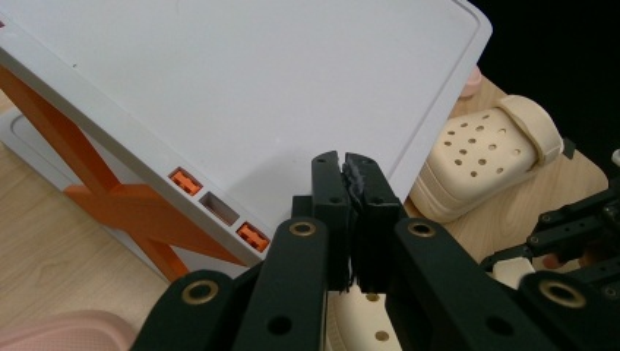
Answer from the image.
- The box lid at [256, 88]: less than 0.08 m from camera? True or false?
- False.
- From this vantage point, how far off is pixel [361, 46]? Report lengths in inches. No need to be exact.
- 6 in.
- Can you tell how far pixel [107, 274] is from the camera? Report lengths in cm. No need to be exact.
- 22 cm.
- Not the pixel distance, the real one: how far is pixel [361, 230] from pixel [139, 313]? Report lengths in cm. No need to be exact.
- 21 cm.
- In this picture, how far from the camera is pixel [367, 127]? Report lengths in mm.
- 137 mm.
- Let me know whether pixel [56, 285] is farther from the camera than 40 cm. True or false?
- False.
